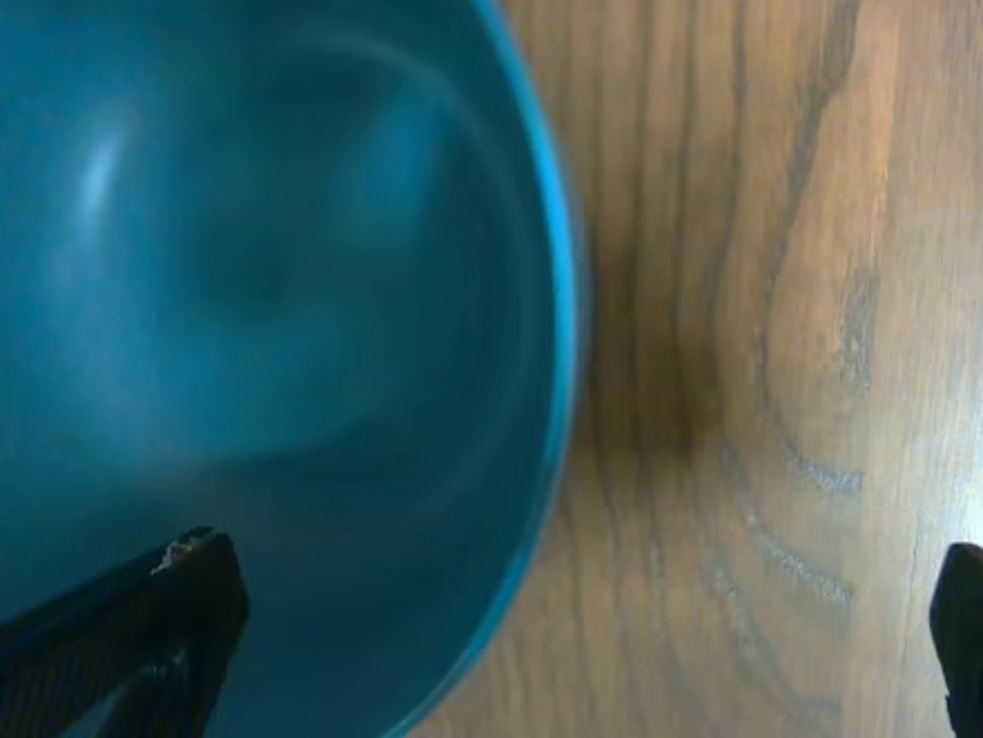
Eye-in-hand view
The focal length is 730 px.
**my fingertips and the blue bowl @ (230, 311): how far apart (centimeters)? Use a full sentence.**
The gap between the jaw tips and the blue bowl @ (230, 311) is about 12.8 cm.

